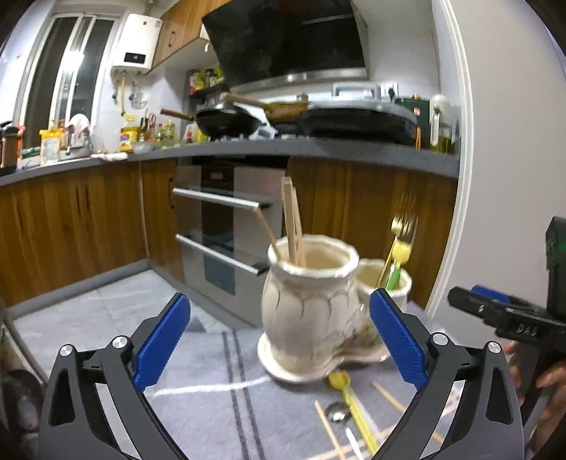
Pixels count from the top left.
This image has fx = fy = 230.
Prompt: Please report the distance between the lens and the steel oven at (x=222, y=223). A rough figure will do.
Response: About 80 centimetres.

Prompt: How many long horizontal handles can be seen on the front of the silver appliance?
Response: There are two long horizontal handles.

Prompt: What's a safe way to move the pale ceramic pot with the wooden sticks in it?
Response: Support its base and keep it upright.

Prompt: What's the depth of the surface at (x=294, y=84) in this frame? A rough figure will do.
Response: About 109 centimetres.

Prompt: What's the depth to the surface at (x=355, y=200)? A rough figure will do.
Response: About 52 centimetres.

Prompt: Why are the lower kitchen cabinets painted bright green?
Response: They aren't green; the lower cabinets have a brown wood finish.

Prompt: Estimate the distance from the camera to the spot at (x=348, y=402). A rough figure will do.
Response: About 19 centimetres.

